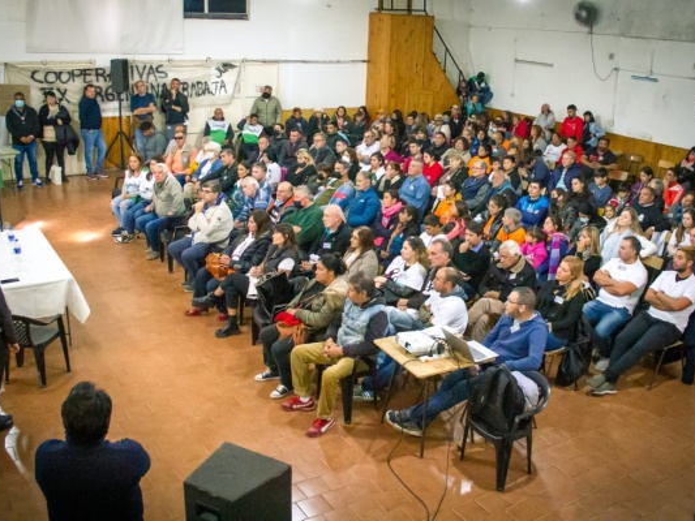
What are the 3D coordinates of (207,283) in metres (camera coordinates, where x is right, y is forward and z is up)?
(-1.36, 7.44, -0.22)

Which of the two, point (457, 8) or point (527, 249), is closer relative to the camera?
point (527, 249)

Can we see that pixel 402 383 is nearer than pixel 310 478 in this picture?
No

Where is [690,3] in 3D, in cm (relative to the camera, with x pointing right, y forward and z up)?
(484, 1094, 364)

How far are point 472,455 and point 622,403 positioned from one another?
4.90 ft

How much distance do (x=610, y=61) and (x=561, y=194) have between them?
522 cm

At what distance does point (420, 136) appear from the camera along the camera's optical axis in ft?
39.6

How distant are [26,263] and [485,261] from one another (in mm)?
3947

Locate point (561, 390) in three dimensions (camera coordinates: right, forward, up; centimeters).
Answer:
(169, 612, -103)

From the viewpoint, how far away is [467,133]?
11.9 meters

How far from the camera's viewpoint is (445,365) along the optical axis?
4899 millimetres

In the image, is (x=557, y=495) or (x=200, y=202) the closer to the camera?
(x=557, y=495)

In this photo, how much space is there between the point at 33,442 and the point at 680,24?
10.2m

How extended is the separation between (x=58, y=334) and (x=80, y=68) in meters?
8.01

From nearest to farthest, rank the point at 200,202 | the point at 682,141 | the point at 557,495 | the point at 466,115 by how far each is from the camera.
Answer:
1. the point at 557,495
2. the point at 200,202
3. the point at 682,141
4. the point at 466,115

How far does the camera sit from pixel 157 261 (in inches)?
349

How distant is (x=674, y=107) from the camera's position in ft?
37.4

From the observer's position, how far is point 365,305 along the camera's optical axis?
543 centimetres

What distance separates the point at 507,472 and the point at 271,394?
1885 mm

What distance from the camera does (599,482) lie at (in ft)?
16.2

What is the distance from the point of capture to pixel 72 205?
11.1 meters

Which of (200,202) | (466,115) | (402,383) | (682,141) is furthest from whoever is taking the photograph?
(466,115)

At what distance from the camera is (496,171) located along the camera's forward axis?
889cm
